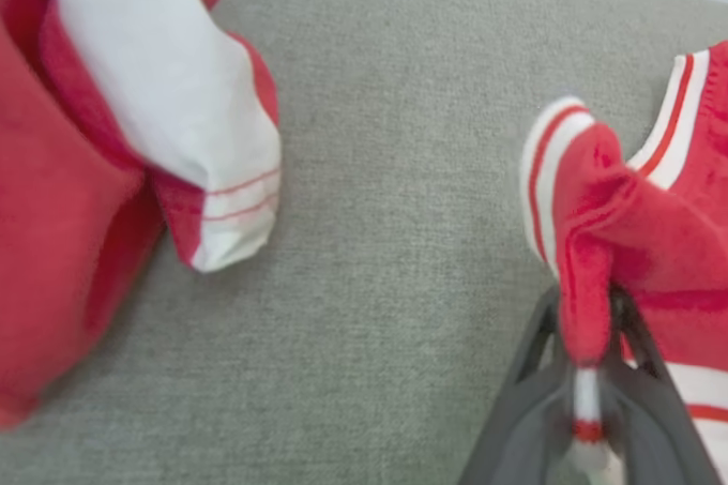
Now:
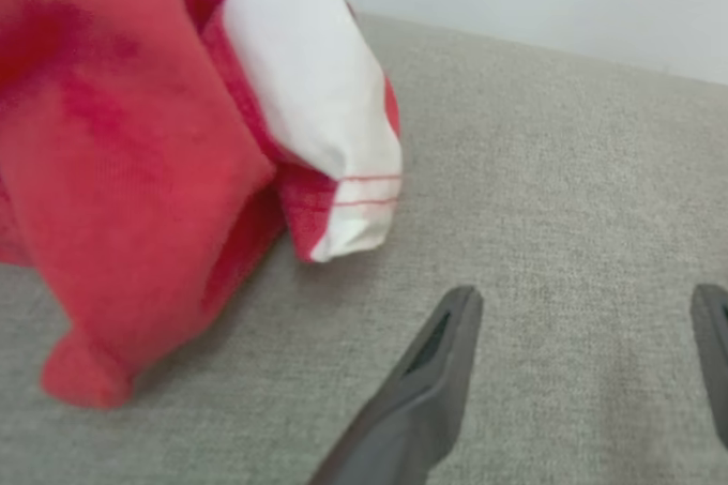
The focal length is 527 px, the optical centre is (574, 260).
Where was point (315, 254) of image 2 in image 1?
[195, 262]
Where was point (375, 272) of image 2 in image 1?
[271, 255]
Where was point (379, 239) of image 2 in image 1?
[259, 241]
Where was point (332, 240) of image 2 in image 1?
[207, 253]
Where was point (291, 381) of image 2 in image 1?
[193, 378]
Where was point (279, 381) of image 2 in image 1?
[182, 379]
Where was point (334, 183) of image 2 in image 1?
[202, 193]
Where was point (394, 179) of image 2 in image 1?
[270, 176]
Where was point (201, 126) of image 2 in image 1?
[45, 159]
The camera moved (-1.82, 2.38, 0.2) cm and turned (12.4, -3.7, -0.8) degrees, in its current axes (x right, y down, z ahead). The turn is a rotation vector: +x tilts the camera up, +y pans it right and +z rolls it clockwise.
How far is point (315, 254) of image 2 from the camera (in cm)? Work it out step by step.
In image 1: (195, 262)
Lens distortion: too large to triangulate
Depth ≈ 10.5 cm
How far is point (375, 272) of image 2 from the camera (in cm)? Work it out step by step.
In image 1: (271, 255)
Lens distortion: small
Corrected for the turn = (271, 255) rotated by (-12.4, 3.7, 0.8) degrees = (309, 365)
Shift in y = 365 − 272 = 93 px
Pixels from centre = 365 − 260 = 105 px
Depth = (focal length × move down − pixels from centre × move ahead) ÷ shift = (527 × 2.38 − 105 × 0.2) ÷ 93 = (1254.26 − 21) ÷ 93 = 1233.26 ÷ 93 = 13.3 cm
